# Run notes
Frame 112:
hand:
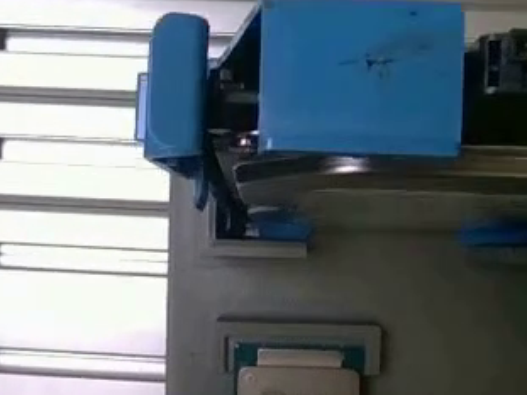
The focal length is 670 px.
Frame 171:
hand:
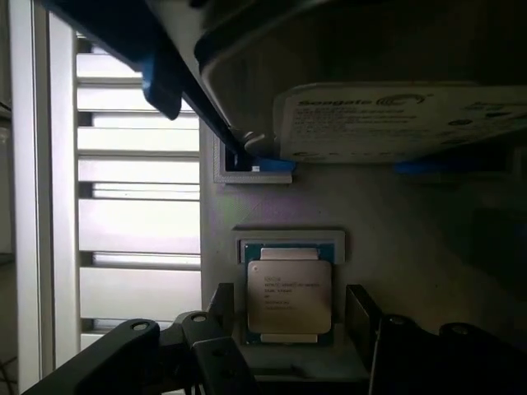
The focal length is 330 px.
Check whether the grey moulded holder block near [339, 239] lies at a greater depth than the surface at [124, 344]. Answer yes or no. yes
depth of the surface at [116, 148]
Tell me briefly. Looks like 18.1cm.
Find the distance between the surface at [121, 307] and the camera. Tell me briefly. It's roughly 18.6cm from the lens.
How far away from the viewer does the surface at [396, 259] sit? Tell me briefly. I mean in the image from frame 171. 17.0cm from the camera.
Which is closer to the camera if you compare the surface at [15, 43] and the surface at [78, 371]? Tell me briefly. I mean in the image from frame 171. Going with the surface at [78, 371].
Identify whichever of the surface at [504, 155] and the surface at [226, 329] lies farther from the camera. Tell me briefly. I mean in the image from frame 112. That would be the surface at [226, 329].
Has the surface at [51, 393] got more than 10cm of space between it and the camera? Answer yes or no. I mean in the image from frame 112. yes
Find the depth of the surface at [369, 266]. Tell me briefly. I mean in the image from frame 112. About 23.7cm from the camera.
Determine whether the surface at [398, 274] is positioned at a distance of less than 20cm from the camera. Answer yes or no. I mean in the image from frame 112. no
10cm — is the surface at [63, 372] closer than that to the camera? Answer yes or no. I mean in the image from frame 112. no
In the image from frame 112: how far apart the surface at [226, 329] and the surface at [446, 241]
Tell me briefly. Somewhere around 8.4cm.
